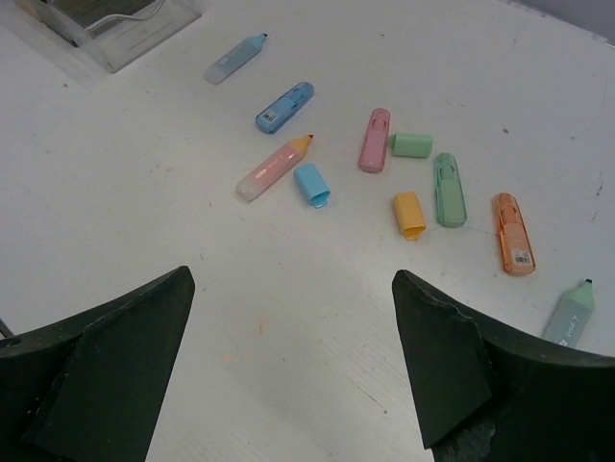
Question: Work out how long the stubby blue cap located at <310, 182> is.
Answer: ~4.7 cm

